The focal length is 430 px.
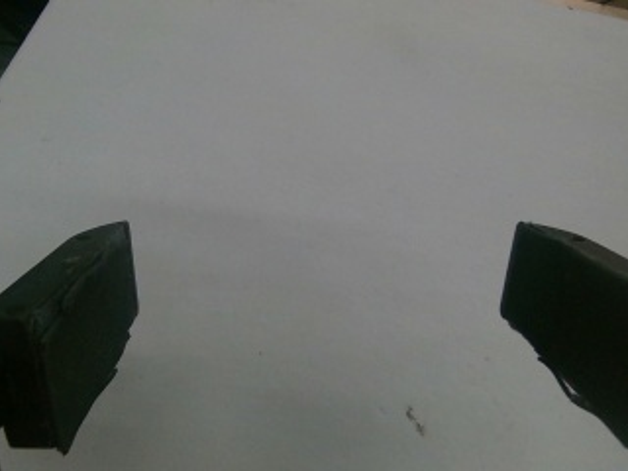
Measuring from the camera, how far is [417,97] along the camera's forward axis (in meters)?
0.250

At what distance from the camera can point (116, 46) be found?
0.201 meters

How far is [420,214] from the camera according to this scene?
18.4 cm

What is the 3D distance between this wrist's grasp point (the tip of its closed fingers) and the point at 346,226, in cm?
5.7

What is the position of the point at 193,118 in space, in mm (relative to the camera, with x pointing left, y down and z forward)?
(53, -51, 182)

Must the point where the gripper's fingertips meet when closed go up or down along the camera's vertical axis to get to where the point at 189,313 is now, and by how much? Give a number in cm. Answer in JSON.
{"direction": "down", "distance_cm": 2.1}

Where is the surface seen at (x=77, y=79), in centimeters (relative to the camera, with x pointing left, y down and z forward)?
(10.4, -6.9, 17.8)

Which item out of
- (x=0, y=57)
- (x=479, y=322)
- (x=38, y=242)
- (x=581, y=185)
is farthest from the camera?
(x=0, y=57)

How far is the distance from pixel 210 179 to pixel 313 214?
0.042 metres

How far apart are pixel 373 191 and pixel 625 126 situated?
0.731 feet

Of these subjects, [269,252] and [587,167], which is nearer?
[269,252]

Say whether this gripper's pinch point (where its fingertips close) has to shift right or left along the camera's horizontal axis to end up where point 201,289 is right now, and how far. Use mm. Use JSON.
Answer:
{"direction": "left", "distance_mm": 35}

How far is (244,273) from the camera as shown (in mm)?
140

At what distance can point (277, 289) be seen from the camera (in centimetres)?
14.0

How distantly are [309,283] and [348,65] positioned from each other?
159mm

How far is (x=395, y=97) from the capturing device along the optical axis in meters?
0.243

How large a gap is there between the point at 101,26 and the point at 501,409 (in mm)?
243

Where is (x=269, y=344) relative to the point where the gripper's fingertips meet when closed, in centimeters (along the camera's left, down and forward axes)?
(1.3, 3.0, 1.5)

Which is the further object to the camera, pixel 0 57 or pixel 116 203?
pixel 0 57

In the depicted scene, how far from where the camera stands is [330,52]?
0.842 ft

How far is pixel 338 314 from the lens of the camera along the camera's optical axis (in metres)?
0.140

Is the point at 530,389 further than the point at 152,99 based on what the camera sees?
No

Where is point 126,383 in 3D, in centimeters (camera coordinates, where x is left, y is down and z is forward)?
(4.9, 3.9, 10.8)

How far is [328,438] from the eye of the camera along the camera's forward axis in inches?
4.51

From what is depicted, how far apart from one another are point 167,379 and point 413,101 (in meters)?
0.199

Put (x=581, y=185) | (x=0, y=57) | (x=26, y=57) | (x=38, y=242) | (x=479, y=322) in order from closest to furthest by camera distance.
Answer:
(x=38, y=242) < (x=479, y=322) < (x=26, y=57) < (x=581, y=185) < (x=0, y=57)
